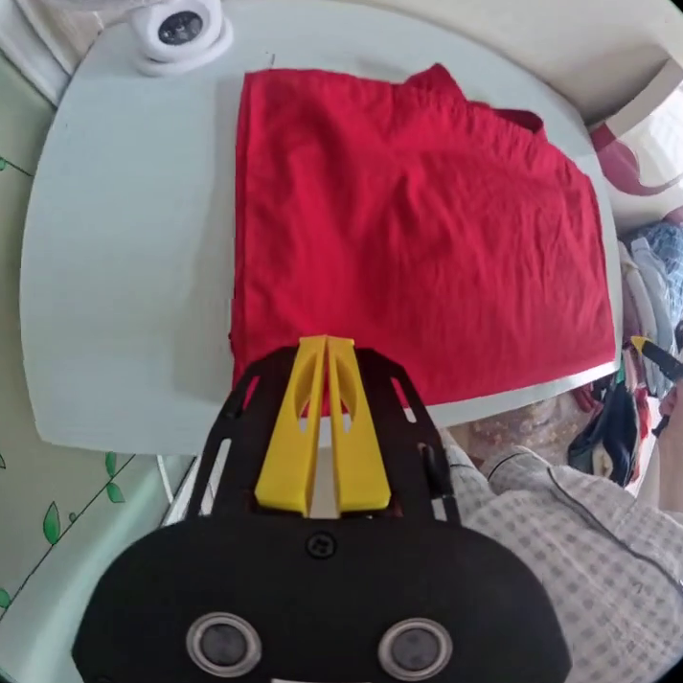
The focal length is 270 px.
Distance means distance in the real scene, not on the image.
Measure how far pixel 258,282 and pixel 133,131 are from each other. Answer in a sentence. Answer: Pixel 133,131 lies at a distance from pixel 258,282 of about 20.3 centimetres.
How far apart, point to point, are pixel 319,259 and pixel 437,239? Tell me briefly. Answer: The Euclidean distance from pixel 319,259 to pixel 437,239 measures 10.3 centimetres.
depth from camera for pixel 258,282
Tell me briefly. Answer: In camera coordinates, pixel 258,282 has a depth of 19.3 centimetres.
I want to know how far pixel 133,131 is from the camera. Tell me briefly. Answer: Measured from the camera, pixel 133,131 is 15.6 centimetres away.
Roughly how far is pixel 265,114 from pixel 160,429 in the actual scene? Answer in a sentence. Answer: The segment joining pixel 265,114 and pixel 160,429 has a length of 28.9 centimetres.
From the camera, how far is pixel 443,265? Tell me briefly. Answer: By my estimate, pixel 443,265 is 21.9 centimetres from the camera.
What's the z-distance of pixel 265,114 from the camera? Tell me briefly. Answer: The camera sees pixel 265,114 at a depth of 17.8 centimetres.
